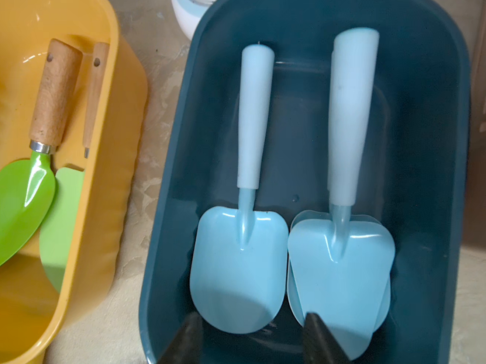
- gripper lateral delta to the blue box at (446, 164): Right by 110 mm.
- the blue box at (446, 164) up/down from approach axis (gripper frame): Up by 38 mm.
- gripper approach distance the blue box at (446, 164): 71 mm.
